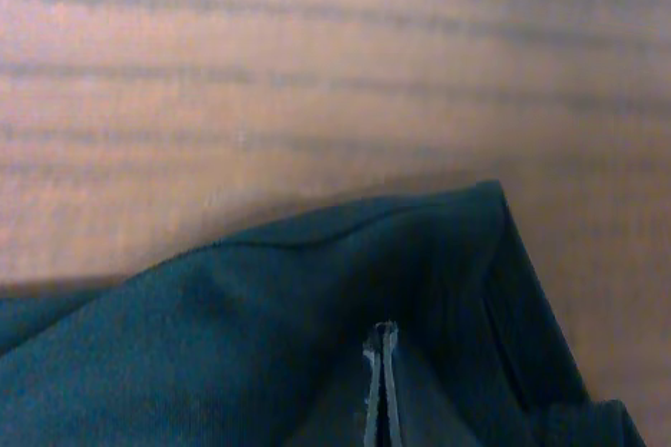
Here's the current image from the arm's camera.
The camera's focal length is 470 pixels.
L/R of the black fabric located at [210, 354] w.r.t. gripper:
Left
